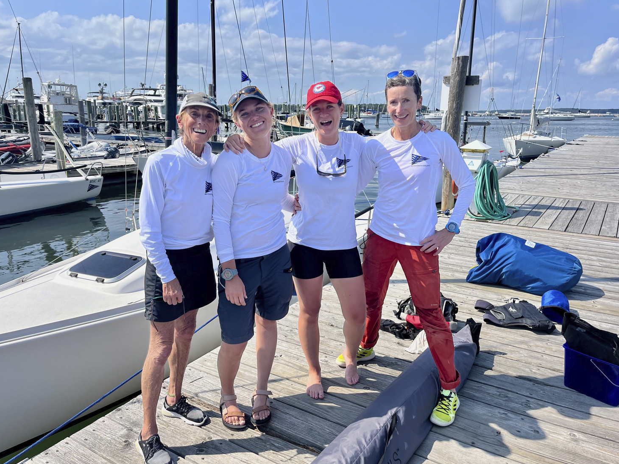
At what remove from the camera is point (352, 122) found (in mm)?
27349

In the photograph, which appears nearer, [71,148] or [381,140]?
[381,140]

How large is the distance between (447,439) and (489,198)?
5.72 m

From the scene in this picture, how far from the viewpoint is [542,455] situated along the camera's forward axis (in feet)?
7.43

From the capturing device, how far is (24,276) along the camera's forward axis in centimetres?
410

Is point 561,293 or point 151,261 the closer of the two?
point 151,261

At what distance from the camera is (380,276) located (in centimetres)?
270

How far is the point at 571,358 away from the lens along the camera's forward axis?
2.77 meters

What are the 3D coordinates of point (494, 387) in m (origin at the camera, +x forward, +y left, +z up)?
(2.89, -1.30, -1.09)

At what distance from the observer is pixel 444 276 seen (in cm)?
492

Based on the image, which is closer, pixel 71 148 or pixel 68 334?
pixel 68 334

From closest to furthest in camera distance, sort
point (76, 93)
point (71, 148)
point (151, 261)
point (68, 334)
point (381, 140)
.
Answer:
point (151, 261) → point (381, 140) → point (68, 334) → point (71, 148) → point (76, 93)

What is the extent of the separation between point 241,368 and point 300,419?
0.76 metres

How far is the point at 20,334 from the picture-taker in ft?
9.92

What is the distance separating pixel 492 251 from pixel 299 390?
2900 mm

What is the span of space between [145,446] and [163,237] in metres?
1.16

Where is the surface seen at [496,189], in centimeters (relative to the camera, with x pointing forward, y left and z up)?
(734, -334, 77)

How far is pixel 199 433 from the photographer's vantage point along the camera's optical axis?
2.48 m

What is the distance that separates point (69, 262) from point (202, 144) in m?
2.78

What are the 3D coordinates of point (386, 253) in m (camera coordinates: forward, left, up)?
(2.62, -0.49, -0.14)

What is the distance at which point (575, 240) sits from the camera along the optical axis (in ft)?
19.8

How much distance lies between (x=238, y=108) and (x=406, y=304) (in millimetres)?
2580

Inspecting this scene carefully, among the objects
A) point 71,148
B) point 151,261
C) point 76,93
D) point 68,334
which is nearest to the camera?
point 151,261
